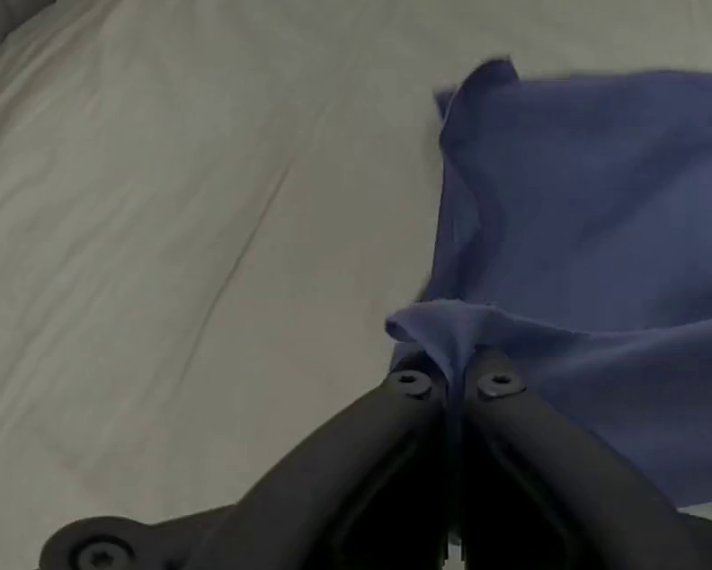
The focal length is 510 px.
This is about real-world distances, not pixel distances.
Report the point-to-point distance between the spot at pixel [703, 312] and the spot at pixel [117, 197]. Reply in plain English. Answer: The distance is about 14.9 in.
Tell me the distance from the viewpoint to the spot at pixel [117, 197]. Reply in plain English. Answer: 13.8 in, roughly.
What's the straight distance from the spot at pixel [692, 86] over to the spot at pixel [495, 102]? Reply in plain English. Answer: I get 5.7 in.
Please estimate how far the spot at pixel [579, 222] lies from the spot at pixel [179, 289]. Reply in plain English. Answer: They're about 9.2 in apart.
